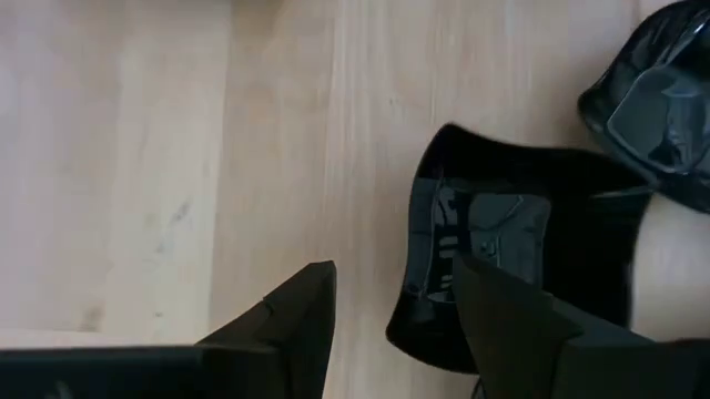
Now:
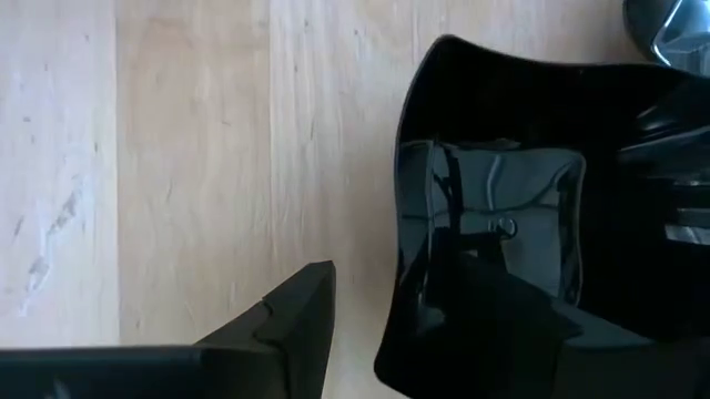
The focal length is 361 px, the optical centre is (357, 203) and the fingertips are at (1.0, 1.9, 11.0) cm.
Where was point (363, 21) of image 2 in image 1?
[396, 94]
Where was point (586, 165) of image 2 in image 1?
[551, 206]
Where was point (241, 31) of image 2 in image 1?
[309, 99]
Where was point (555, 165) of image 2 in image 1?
[525, 208]
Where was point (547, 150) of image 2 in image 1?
[522, 195]
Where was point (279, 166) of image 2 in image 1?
[329, 191]
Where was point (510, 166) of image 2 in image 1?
[493, 205]
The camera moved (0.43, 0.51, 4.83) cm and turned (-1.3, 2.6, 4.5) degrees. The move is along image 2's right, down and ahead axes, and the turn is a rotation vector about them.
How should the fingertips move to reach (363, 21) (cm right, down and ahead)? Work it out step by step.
In image 1: (396, 94)
Lens distortion: small
Corrected for the turn = (396, 94) rotated by (1.3, -2.6, -4.5) degrees = (371, 83)
Shift in y = 83 - 21 = 62 px
Pixels from centre = 83 - 203 = -120 px
Depth = (focal length * move down - pixels from centre * move ahead) / shift = (361 * 0.51 - (-120) * 4.83) / 62 = (184.11 - (-579.6)) / 62 = 763.71 / 62 = 12.3 cm
Right of the camera = (x - centre x) * depth / focal length = (363 - 357) * 12.3 / 361 = 0.2 cm
Down from the camera = (y - centre y) * depth / focal length = (21 - 203) * 12.3 / 361 = -6.2 cm
From the fingertips = (right, down, depth) - fingertips = (0.2, -6.2, 12.3) - (1.0, 1.9, 11.0) = (-0.8, -8.1, 1.3) cm
Would closing now pinch that exact spot? no
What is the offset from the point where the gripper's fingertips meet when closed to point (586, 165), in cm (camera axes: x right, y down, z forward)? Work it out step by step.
In image 1: (551, 206)
Lens distortion: small
Corrected for the turn = (551, 206) rotated by (1.3, -2.6, -4.5) degrees = (530, 184)
Shift in x = 530 - 586 = -56 px
Pixels from centre = 530 - 357 = 173 px
Depth = (focal length * move right - pixels from centre * move ahead) / shift = (361 * 0.43 - 173 * 4.83) / (-56) = (155.23 - 835.59) / (-56) = -680.36 / (-56) = 12.1 cm
Right of the camera = (x - centre x) * depth / focal length = (586 - 357) * 12.1 / 361 = 7.7 cm
Down from the camera = (y - centre y) * depth / focal length = (165 - 203) * 12.1 / 361 = -1.3 cm
From the fingertips = (right, down, depth) - fingertips = (7.7, -1.3, 12.1) - (1.0, 1.9, 11.0) = (6.7, -3.2, 1.1) cm
Would closing now pinch that exact spot? no
